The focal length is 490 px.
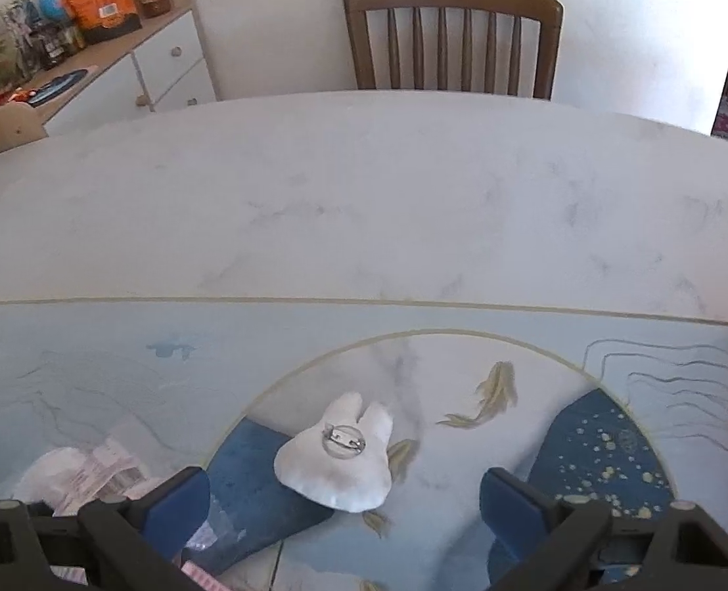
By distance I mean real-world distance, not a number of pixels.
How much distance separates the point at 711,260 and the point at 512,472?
0.772ft

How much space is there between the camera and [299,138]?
0.430 m

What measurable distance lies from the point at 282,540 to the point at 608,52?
113.2 cm

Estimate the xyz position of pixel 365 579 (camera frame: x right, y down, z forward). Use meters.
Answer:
(0.001, 0.120, 0.183)

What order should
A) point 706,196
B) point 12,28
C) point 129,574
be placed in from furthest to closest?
point 12,28
point 706,196
point 129,574

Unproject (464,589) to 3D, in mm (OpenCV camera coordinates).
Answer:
(43, 122, 176)

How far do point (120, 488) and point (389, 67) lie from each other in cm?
102.3

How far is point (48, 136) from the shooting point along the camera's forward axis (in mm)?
579

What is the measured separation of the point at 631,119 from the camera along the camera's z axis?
436 millimetres

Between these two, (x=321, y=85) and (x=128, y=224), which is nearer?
(x=128, y=224)

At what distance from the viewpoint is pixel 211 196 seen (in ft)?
1.267

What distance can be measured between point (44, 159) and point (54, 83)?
27.4 cm

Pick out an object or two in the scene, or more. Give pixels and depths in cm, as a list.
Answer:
- white marble table (391, 193): 36.1 cm
- patterned blue mat (94, 371): 27.5 cm

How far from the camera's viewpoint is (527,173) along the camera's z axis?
0.369m

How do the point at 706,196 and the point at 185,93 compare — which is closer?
the point at 706,196

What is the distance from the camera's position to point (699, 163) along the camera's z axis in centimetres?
38.2

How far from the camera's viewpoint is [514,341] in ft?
0.859

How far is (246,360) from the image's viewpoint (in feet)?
0.882
